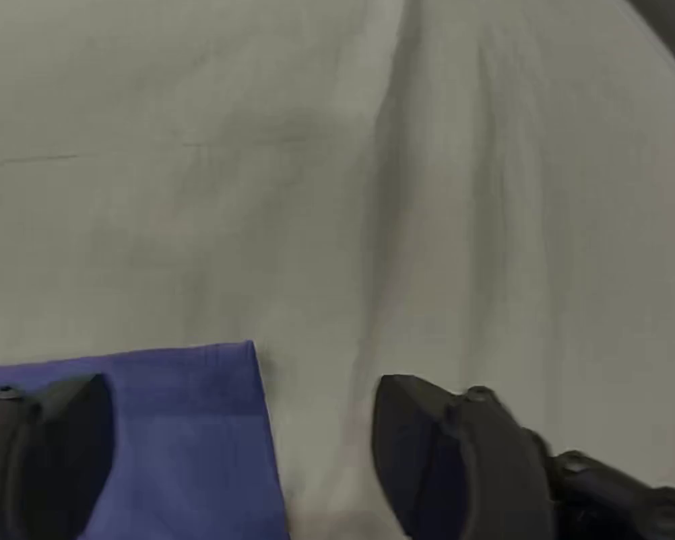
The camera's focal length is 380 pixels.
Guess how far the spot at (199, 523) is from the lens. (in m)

Maybe 0.116 meters.

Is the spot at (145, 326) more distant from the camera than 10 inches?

No

